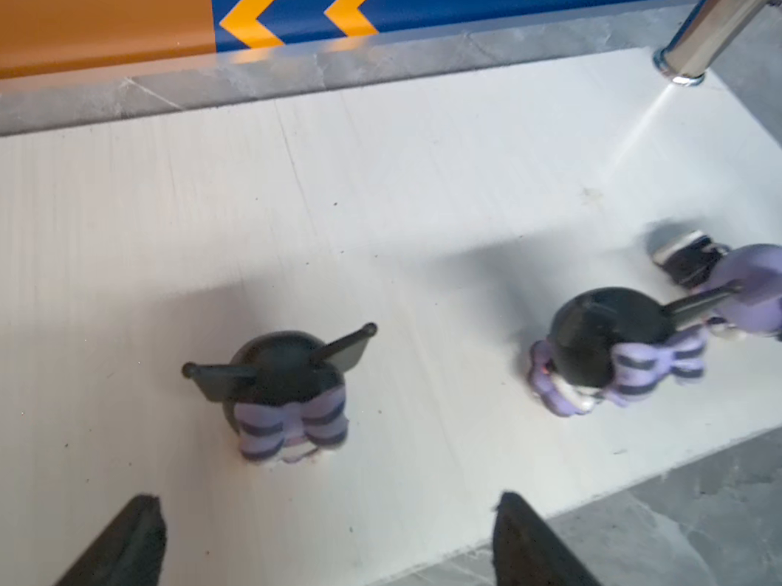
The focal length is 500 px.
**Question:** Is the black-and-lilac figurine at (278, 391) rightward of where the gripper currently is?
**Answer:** Nope.

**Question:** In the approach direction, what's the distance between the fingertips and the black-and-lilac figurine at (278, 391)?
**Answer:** 39 mm.

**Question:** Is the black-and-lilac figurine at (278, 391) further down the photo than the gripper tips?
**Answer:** Nope.

